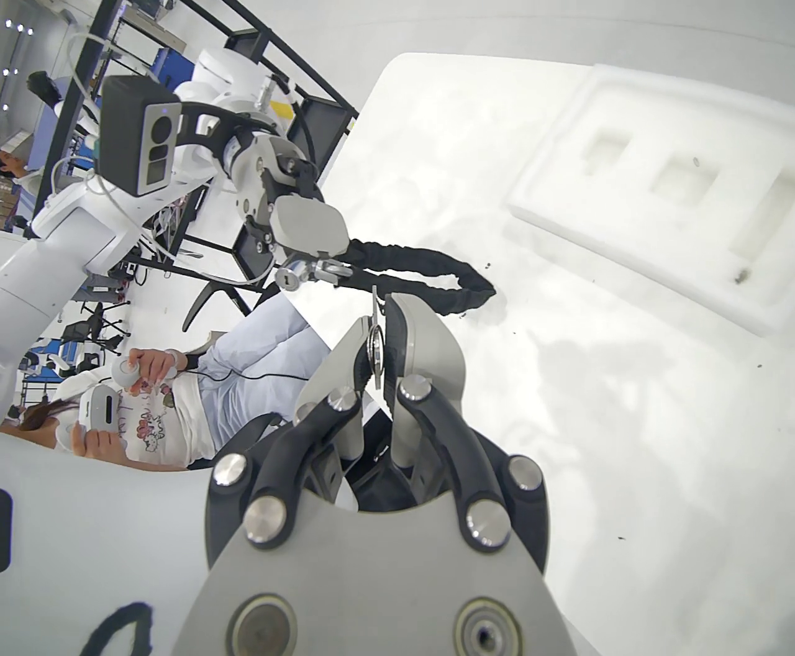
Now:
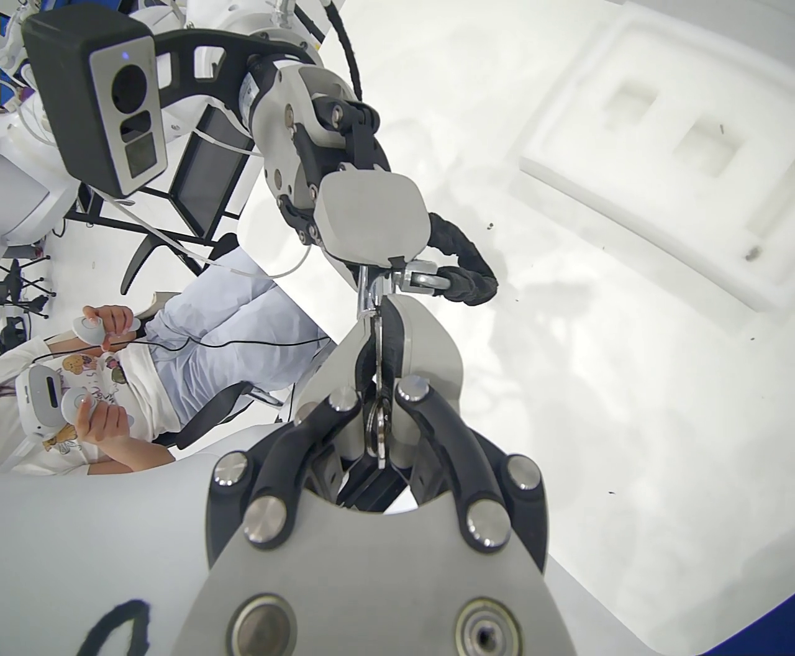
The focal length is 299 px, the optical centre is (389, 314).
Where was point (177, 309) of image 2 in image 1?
[225, 345]
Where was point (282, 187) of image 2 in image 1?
moved
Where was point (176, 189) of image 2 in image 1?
[238, 245]
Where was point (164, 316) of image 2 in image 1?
[214, 351]
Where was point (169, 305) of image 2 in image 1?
[219, 341]
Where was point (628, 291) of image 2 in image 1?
[622, 322]
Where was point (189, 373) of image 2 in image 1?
[228, 402]
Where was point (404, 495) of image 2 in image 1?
hidden
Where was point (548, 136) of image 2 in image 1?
[532, 185]
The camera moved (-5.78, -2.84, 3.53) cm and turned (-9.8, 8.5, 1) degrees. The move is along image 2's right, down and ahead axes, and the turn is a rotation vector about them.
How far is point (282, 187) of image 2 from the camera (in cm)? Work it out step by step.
Match in image 1: it moved, so can't triangulate
Depth by eye ≈ 18.0 cm
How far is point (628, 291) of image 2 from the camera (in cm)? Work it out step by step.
Match in image 1: (622, 322)
Lens distortion: too large to triangulate
Depth by eye ≈ 32.9 cm
